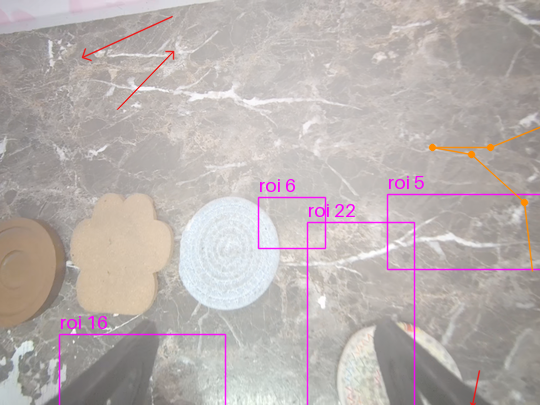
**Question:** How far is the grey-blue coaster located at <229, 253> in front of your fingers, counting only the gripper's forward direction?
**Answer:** 12.5 centimetres

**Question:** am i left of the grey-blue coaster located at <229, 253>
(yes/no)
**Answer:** no

